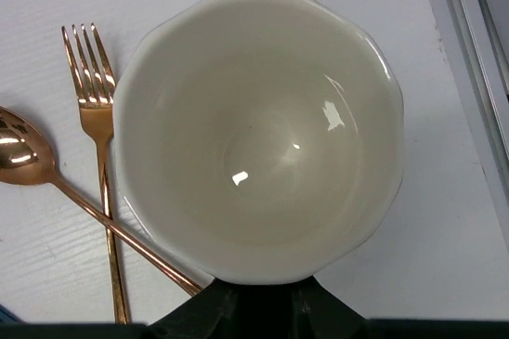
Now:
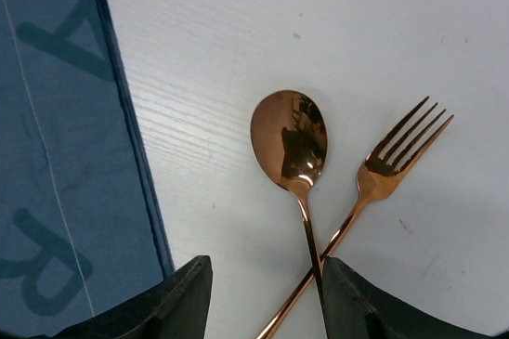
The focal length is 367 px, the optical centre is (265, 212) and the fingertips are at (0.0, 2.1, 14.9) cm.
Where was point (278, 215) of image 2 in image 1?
[54, 208]
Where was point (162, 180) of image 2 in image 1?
out of view
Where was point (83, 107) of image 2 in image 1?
out of view
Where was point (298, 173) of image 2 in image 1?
[10, 158]
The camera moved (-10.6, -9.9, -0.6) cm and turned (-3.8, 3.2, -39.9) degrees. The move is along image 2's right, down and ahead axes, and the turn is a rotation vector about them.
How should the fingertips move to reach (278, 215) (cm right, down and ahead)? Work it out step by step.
Match in image 1: (54, 208)
Lens distortion: small
Corrected for the turn = (54, 208) rotated by (3.8, -3.2, 39.9) degrees = (87, 37)
Disparity in x = 87 - 278 = -191 px
Pixels from centre = 87 - 265 = -178 px
Depth = (focal length × move right - pixels from centre × move ahead) / disparity = (367 × (-10.6) - (-178) × (-0.6)) / (-191) = (-3890.2 - 106.8) / (-191) = -3997 / (-191) = 20.9 cm
Right of the camera = (x - centre x) × depth / focal length = (278 - 265) × 20.9 / 367 = 0.7 cm
Down from the camera = (y - centre y) × depth / focal length = (215 - 212) × 20.9 / 367 = 0.2 cm
Offset = (right, down, depth) - fingertips = (0.7, 0.2, 20.9) - (0.0, 2.1, 14.9) = (0.7, -1.9, 6.0) cm
Would closing now pinch that exact spot? no
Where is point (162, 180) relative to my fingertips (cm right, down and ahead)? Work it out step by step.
Match in image 1: out of view, so can't triangulate
Depth ≈ 20.3 cm
Right of the camera = (x - centre x) × depth / focal length = (162 - 265) × 20.3 / 367 = -5.7 cm
Down from the camera = (y - centre y) × depth / focal length = (180 - 212) × 20.3 / 367 = -1.8 cm
Offset = (right, down, depth) - fingertips = (-5.7, -1.8, 20.3) - (0.0, 2.1, 14.9) = (-5.7, -3.9, 5.4) cm
Would closing now pinch that exact spot? no
